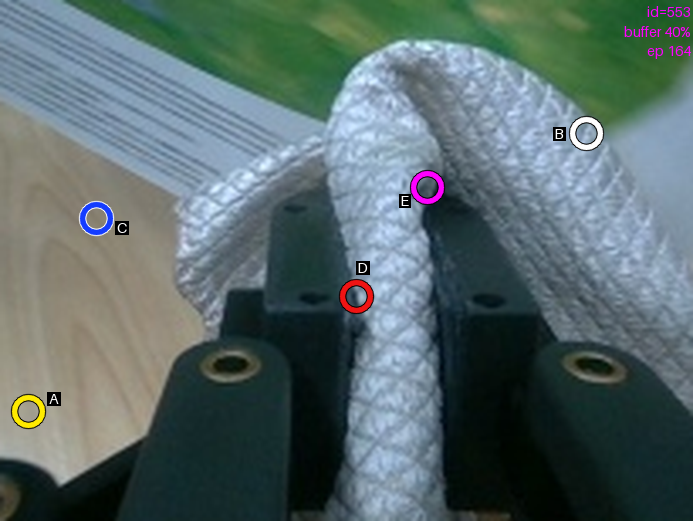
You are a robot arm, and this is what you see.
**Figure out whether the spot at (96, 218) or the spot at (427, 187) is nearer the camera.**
spot at (427, 187)

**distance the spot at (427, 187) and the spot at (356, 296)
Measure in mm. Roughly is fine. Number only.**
19

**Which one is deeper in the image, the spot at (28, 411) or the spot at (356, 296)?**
spot at (28, 411)

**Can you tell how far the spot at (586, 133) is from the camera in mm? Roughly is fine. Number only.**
94

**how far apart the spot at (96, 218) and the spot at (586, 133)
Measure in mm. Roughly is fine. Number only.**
201

